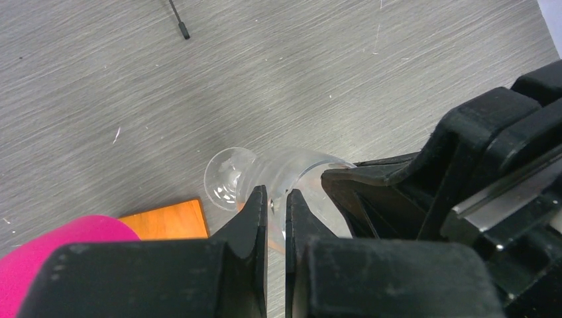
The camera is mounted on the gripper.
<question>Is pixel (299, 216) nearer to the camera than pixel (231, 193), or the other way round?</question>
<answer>Pixel (299, 216).</answer>
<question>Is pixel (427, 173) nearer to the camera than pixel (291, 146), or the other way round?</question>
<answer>Pixel (427, 173).</answer>
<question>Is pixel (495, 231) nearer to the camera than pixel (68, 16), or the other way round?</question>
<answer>Pixel (495, 231).</answer>
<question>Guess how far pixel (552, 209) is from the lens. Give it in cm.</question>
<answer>5.6 centimeters.</answer>
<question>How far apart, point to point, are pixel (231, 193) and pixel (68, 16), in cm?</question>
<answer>32.8 centimeters.</answer>
